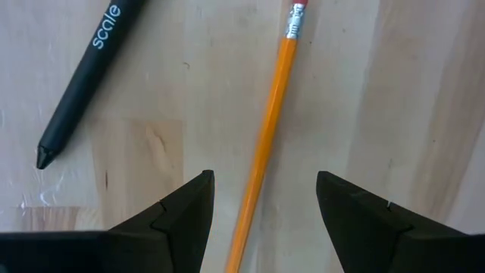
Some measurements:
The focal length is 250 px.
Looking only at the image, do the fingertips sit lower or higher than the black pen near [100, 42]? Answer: lower
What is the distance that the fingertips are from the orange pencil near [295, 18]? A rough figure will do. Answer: about 7 centimetres
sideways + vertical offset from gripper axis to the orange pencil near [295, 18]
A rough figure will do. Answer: 1 centimetre right, then 7 centimetres up
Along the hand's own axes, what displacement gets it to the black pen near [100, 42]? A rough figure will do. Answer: 7 centimetres left, then 6 centimetres up, then 0 centimetres forward
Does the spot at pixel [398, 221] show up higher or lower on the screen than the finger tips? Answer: lower
